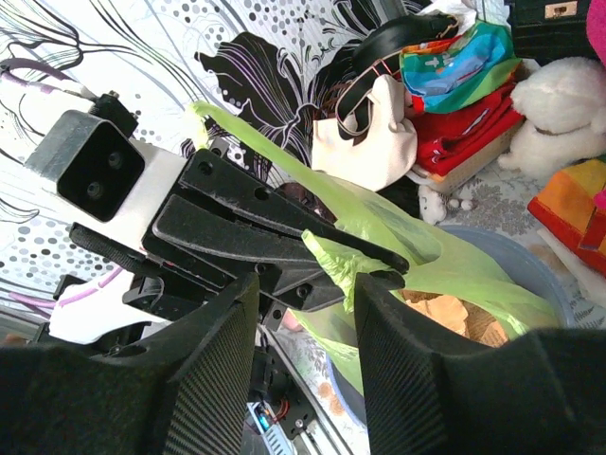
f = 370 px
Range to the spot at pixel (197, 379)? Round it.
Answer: 7 centimeters.
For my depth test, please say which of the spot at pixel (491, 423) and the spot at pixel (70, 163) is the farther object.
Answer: The spot at pixel (70, 163).
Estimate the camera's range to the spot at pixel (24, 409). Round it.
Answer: 3 centimeters.
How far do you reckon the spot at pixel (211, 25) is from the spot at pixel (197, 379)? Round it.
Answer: 77 centimeters.
